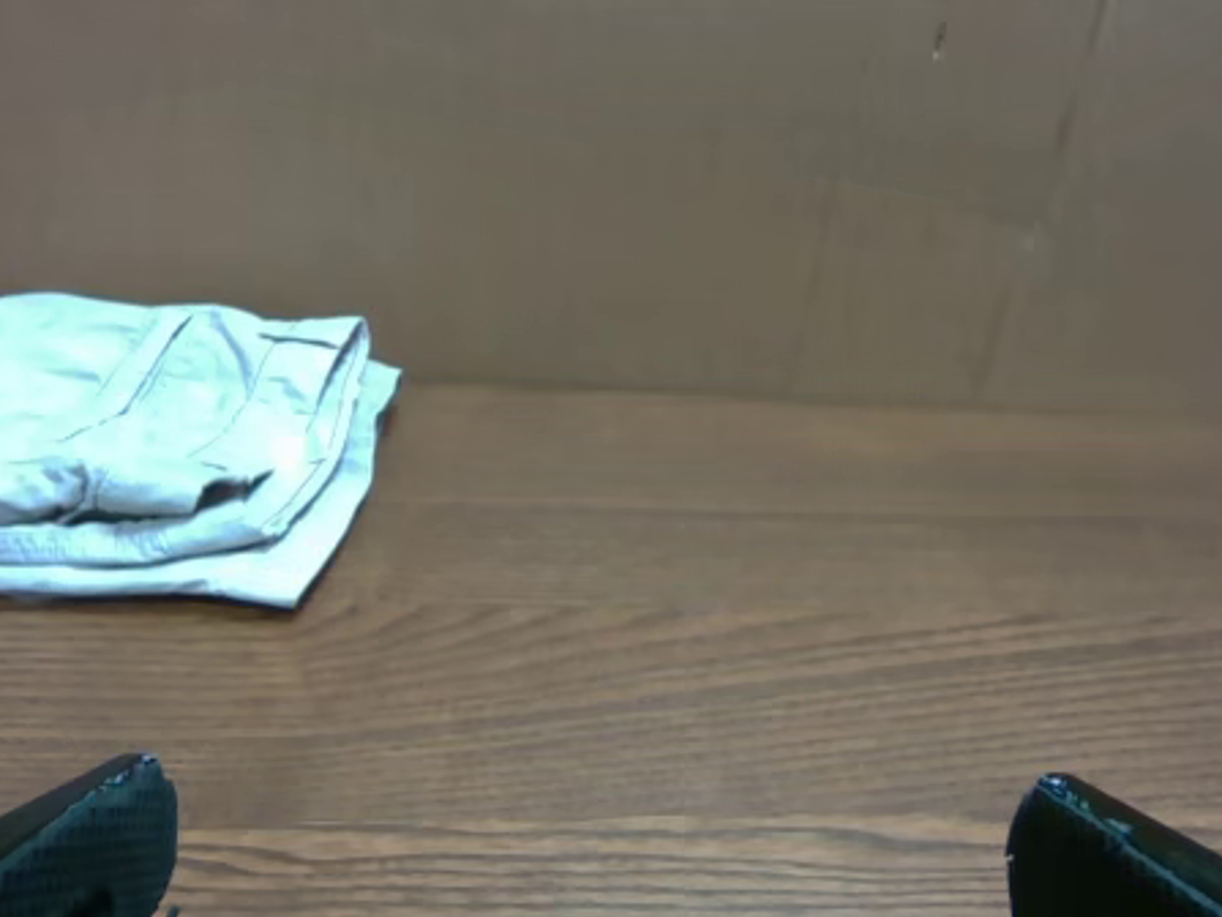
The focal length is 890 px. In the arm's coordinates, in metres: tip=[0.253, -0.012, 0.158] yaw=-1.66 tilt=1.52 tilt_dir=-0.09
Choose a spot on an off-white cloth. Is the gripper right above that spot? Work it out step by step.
Off-white cloth: pixel (91, 446)
Where the gripper would land: below the picture
Offset right in the picture ≈ -0.227 m
Offset up in the picture ≈ 0.306 m
Picture right, in the arm's axes = (cos(yaw), sin(yaw)) = (cos(-1.66), sin(-1.66)) = (-0.089, -0.996)
Picture up, in the arm's axes = (-sin(yaw), cos(yaw)) = (0.996, -0.089)
Move = offset right · picture right + offset up · picture up = -0.227 · (-0.089, -0.996) + 0.306 · (0.996, -0.089) = (0.325, 0.199) m
Goal = tip + move = (0.253, -0.012) + (0.325, 0.199) = (0.578, 0.187) m
Length of the move = √(0.325² + 0.199²) = 0.381 m
Lined up (within 0.02 m)? 0.381 ≥ 0.02, so no
